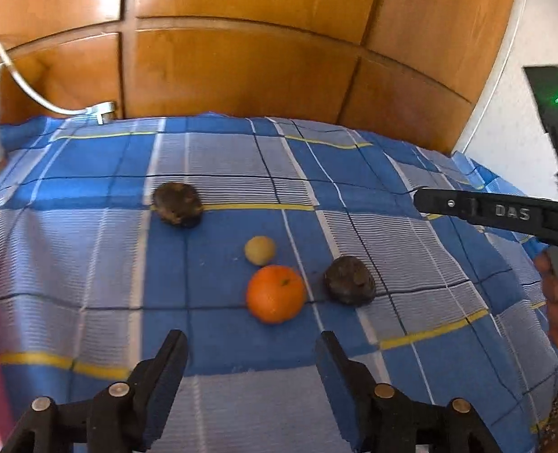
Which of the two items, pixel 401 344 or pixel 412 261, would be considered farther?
pixel 412 261

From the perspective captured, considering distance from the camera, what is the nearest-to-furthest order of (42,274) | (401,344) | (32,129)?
(42,274) → (401,344) → (32,129)

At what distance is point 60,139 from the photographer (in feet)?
0.96

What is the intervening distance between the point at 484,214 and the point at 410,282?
14.8 centimetres

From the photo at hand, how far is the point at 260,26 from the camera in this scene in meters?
0.35

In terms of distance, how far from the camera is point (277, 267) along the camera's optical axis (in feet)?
0.62

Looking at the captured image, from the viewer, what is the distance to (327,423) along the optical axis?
0.467 ft

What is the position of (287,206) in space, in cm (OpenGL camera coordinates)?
(0.9, 2.1, -28.8)

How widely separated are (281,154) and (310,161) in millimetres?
39

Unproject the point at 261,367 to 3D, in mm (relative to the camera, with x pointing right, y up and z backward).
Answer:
(-10, -91, -162)

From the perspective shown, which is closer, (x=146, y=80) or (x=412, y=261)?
(x=412, y=261)

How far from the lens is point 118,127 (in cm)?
33.9

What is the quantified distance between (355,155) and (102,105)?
400mm

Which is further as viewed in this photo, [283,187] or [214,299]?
[283,187]

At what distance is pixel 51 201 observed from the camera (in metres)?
0.21

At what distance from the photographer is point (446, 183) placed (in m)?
0.47

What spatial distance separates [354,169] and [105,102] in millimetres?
402

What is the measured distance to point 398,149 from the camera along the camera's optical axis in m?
0.51

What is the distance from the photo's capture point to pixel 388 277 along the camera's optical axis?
0.25 m

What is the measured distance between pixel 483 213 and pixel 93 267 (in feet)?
0.87

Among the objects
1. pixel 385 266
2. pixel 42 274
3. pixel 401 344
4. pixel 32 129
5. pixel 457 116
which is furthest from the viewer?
pixel 457 116

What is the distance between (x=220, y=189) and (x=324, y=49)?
32.5cm

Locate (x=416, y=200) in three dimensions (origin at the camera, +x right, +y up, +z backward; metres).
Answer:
(0.108, 0.023, -0.198)
